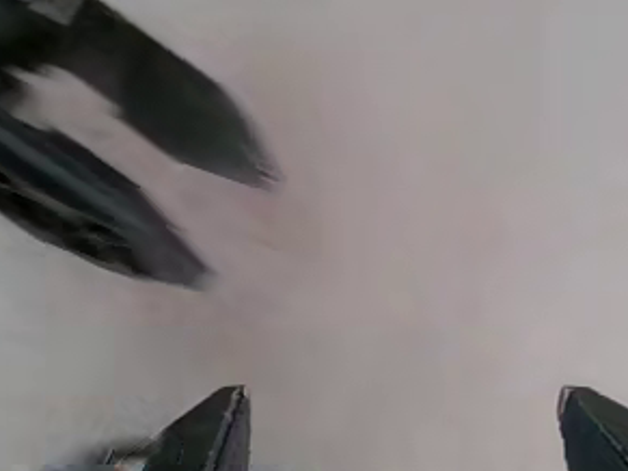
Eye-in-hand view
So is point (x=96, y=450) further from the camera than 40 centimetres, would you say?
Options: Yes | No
No
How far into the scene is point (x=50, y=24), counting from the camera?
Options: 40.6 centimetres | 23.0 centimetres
23.0 centimetres
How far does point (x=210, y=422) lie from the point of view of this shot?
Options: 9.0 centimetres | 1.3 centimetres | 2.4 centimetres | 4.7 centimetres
9.0 centimetres
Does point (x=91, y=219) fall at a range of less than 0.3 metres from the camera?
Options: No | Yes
Yes
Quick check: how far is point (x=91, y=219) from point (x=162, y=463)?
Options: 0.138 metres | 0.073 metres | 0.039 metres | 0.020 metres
0.138 metres
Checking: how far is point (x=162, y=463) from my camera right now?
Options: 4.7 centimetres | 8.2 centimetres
8.2 centimetres
